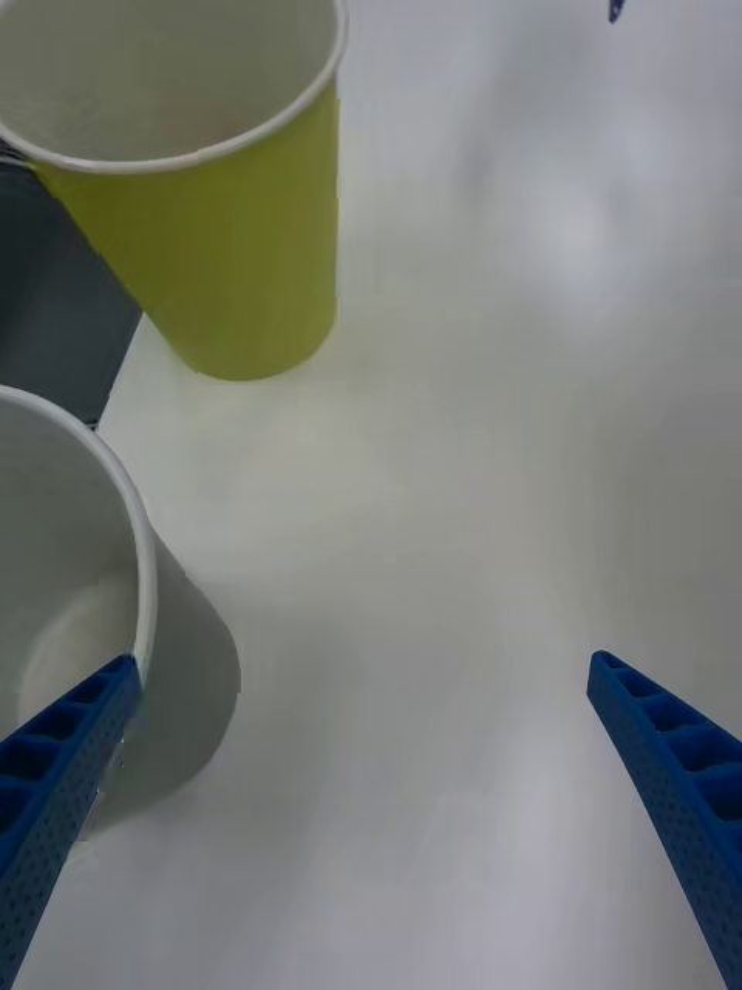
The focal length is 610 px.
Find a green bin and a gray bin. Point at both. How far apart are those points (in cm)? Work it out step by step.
Green bin: at (232, 200), depth ≈ 33.2 cm
Gray bin: at (93, 621), depth ≈ 41.1 cm
Difference across the image ≈ 27.1 cm
Depth difference = 41.1 − 33.2 = 7.9 cm
Distance = √(difference across the image² + depth difference²) = √(27.1² + 7.9²) = 28.2 cm
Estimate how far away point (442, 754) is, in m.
0.400
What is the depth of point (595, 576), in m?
0.441
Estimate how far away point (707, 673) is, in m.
0.413
